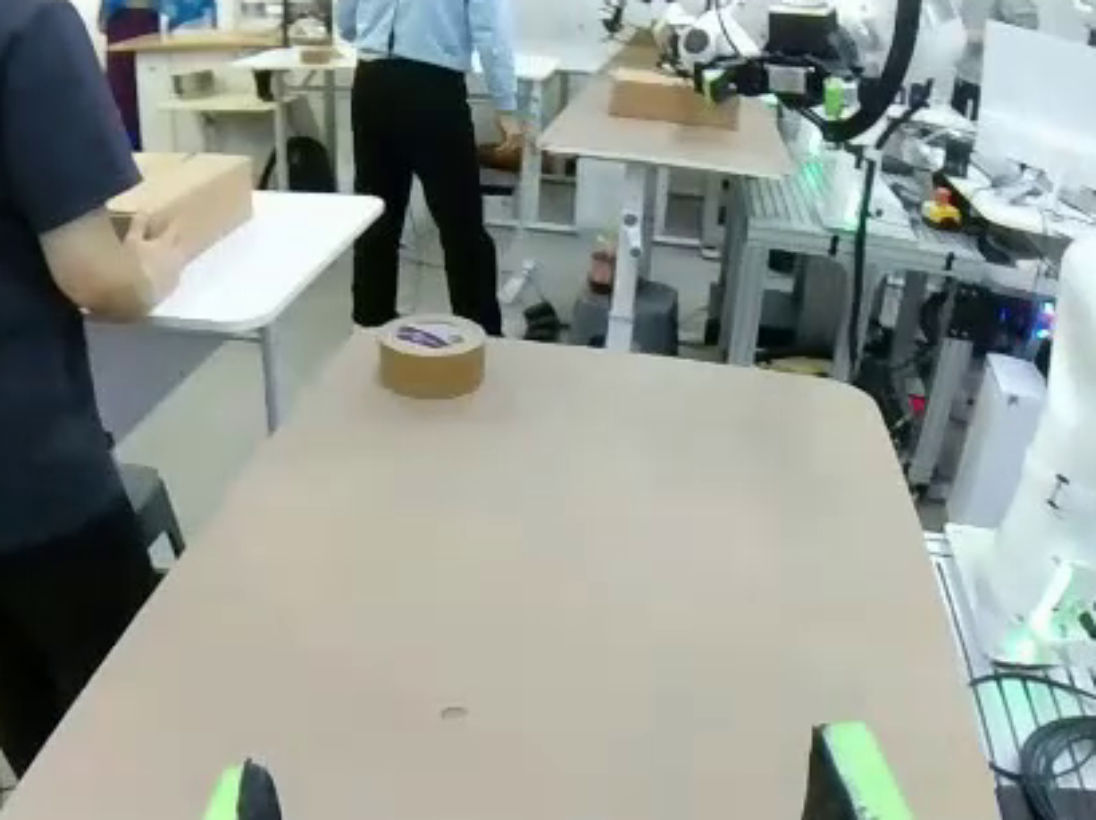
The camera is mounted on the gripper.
A grasp on the tape roll at (x=432, y=352) requires a jaw opening of about 4.1 inches.
The tape roll at (x=432, y=352) appears at a camera distance of 37.7 inches.
